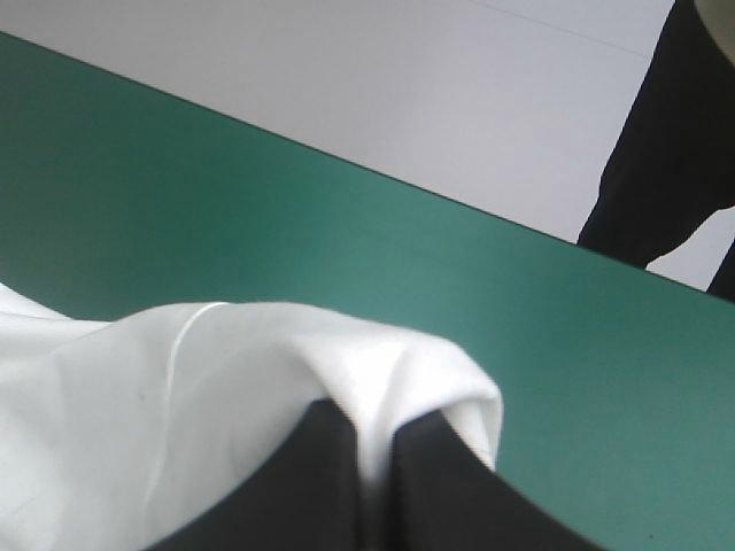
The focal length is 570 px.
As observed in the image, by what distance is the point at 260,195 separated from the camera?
38.4 centimetres

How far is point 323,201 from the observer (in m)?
0.389

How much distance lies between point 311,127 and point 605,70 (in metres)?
0.909

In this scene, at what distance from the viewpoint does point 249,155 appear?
405 millimetres

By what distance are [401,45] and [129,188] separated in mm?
1396

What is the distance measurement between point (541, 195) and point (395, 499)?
1358 millimetres

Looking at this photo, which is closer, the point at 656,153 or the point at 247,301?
the point at 247,301

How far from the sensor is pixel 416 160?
1378 millimetres

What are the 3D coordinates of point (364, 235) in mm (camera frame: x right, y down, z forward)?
(-1, -8, 376)

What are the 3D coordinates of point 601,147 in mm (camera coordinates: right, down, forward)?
(609, -262, 1480)

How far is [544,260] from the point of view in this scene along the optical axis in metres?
0.384

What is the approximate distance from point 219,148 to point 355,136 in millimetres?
1023

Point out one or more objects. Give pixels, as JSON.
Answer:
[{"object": "T-shirt", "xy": [230, 401]}]

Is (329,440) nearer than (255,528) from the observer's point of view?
No

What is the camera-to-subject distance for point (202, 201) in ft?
1.228

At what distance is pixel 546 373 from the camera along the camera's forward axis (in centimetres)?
33.3

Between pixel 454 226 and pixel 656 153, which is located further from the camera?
pixel 656 153

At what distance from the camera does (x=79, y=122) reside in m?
0.401
